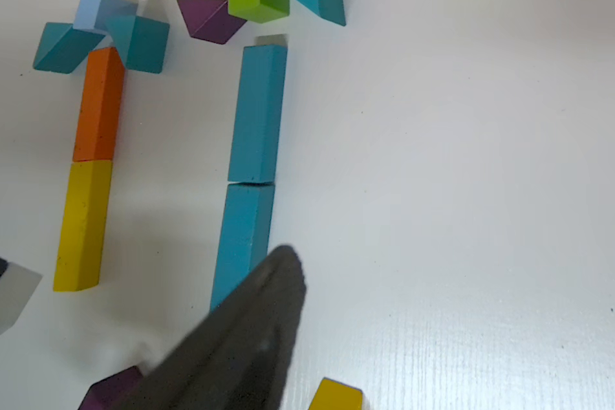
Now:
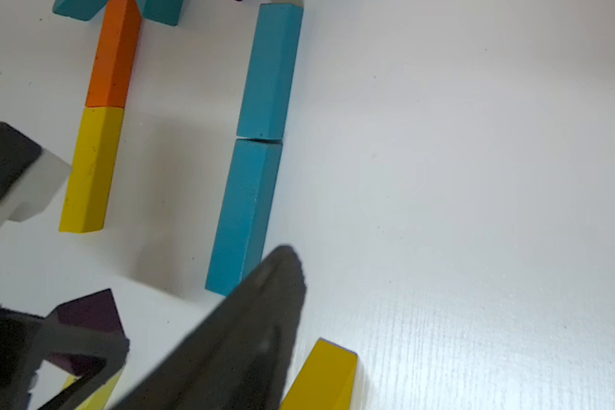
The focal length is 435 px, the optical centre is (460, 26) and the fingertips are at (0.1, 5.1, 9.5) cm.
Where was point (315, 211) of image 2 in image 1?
[312, 250]
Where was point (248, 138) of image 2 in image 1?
[239, 183]
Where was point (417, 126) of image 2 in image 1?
[406, 157]
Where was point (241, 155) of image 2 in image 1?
[234, 200]
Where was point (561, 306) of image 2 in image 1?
[557, 326]
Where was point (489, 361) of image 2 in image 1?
[492, 386]
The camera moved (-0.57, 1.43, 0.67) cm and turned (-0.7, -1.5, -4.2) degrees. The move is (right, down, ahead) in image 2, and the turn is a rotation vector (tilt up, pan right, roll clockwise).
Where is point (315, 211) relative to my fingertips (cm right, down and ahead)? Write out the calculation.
Match in image 1: (312, 250)
Lens distortion: small, but non-square pixels can throw off triangulation
Estimated depth: about 28.3 cm
Right of the camera: about -9.5 cm
Down from the camera: about 11.3 cm
Offset = (right, down, depth) - fingertips = (-9.5, 11.3, 28.3) - (0.1, 5.1, 9.5) = (-9.6, 6.2, 18.8) cm
Between the fingers? no
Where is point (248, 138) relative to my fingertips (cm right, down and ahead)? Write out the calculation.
Match in image 1: (239, 183)
Lens distortion: small, but non-square pixels can throw off triangulation
Estimated depth: about 30.1 cm
Right of the camera: about -14.8 cm
Down from the camera: about 7.3 cm
Offset = (right, down, depth) - fingertips = (-14.8, 7.3, 30.1) - (0.1, 5.1, 9.5) = (-14.9, 2.2, 20.6) cm
Between the fingers? no
